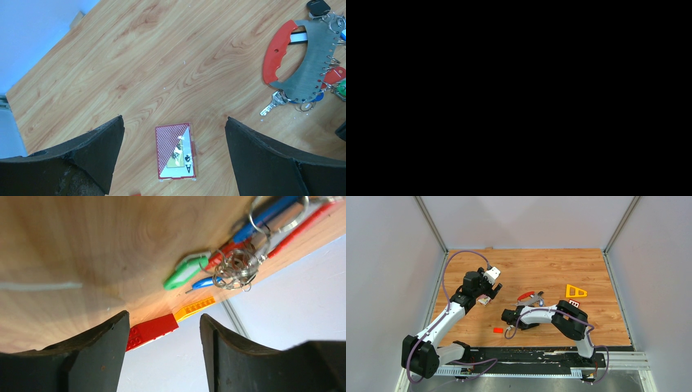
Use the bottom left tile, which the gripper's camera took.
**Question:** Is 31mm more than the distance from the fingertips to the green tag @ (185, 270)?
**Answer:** No.

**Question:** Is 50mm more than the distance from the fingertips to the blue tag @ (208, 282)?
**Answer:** No.

